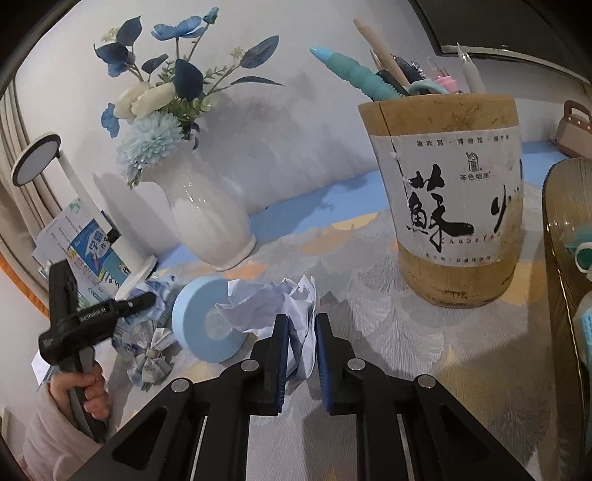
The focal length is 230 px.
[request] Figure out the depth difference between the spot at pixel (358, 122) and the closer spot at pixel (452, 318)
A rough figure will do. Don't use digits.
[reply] One hundred seventy-one millimetres
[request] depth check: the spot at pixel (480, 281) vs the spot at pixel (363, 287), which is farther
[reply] The spot at pixel (363, 287)
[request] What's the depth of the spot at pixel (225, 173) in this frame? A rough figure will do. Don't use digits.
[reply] Three hundred seventy-four millimetres
